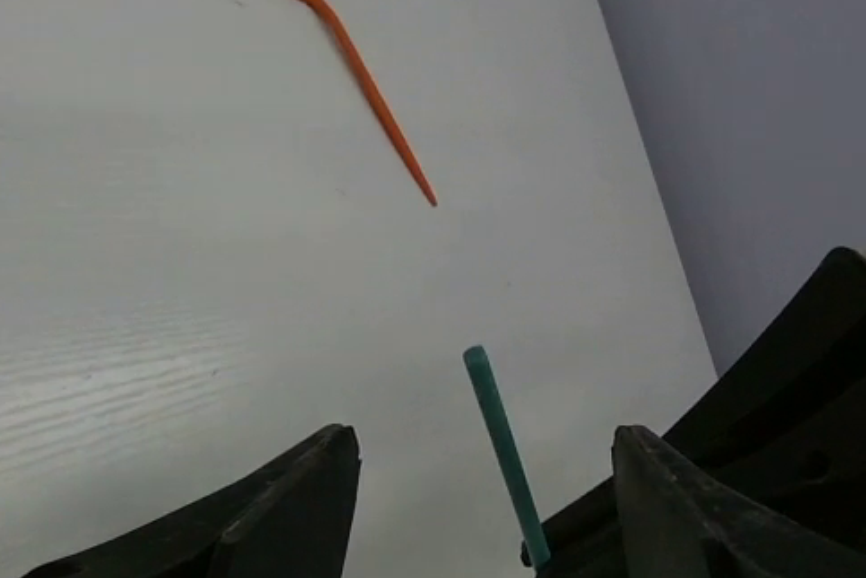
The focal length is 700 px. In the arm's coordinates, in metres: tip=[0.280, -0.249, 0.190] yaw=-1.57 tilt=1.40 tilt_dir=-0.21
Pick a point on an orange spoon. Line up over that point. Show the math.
Orange spoon: at (343, 40)
Going straight down, the gripper lands at: (131, 538)
Offset right in the picture ~ 0.054 m
Offset up in the picture ~ 0.288 m
Picture right, in the arm's axes = (cos(yaw), sin(yaw)) = (cos(-1.57), sin(-1.57)) = (0.001, -1.000)
Picture up, in the arm's axes = (-sin(yaw), cos(yaw)) = (1.000, 0.001)
Move = offset right * picture right + offset up * picture up = 0.054 * (0.001, -1.000) + 0.288 * (1.000, 0.001) = (0.288, -0.054) m
Target = tip + move = (0.280, -0.249) + (0.288, -0.054) = (0.568, -0.303) m
Distance to move = sqrt(0.288**2 + (-0.054)**2) = 0.293 m
Lined up before the move (within 0.02 m)? 0.293 >= 0.02, so no
